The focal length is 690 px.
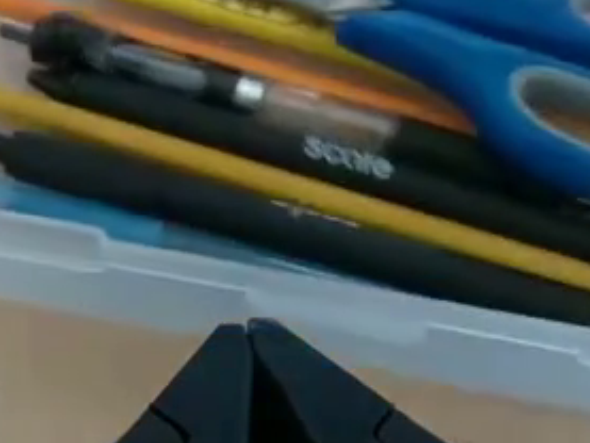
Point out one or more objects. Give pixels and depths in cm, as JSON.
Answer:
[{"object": "wall", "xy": [3, 245], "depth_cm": 11.6}]

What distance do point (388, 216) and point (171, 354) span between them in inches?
2.02

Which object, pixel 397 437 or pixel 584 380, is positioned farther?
pixel 584 380

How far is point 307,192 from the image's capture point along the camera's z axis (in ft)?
0.461

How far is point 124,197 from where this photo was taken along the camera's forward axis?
0.135 meters

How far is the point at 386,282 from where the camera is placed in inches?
5.45

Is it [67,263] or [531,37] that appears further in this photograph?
[531,37]

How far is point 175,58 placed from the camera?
149 millimetres

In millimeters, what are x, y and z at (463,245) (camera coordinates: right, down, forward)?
(31, 5, 142)

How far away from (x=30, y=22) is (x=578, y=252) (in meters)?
0.128

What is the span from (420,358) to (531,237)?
3.4 cm

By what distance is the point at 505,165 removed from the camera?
0.147 metres

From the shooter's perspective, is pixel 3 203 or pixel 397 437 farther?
pixel 3 203

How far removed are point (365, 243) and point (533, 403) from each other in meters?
0.046

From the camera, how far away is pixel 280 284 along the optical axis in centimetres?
12.7

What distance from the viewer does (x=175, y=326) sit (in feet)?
0.440

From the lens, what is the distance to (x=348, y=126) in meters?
0.152

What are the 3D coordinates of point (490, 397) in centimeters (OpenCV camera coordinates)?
(3.7, 3.5, 14.4)
